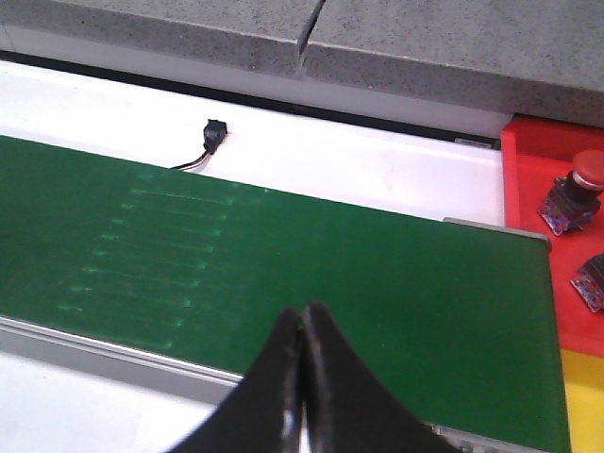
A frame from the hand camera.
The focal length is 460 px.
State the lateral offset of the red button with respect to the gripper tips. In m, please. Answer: right by 0.231 m
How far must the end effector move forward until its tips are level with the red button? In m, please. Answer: 0.277 m
